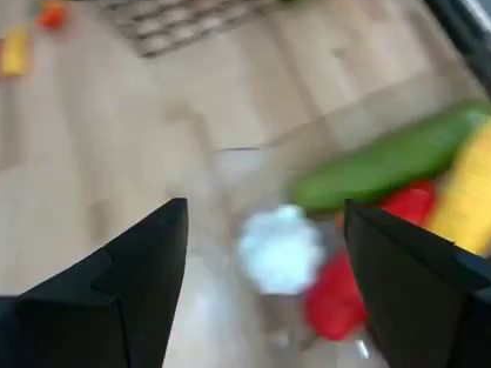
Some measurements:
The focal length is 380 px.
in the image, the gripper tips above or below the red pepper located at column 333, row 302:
Above.
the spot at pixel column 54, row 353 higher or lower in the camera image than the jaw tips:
Lower.
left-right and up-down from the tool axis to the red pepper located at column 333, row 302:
Right by 5 centimetres, then down by 12 centimetres.
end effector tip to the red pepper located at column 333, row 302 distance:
16 centimetres.
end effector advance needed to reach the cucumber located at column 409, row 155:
15 centimetres.
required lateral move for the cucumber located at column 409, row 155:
Right.
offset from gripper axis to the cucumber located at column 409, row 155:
Right by 11 centimetres, then down by 4 centimetres.
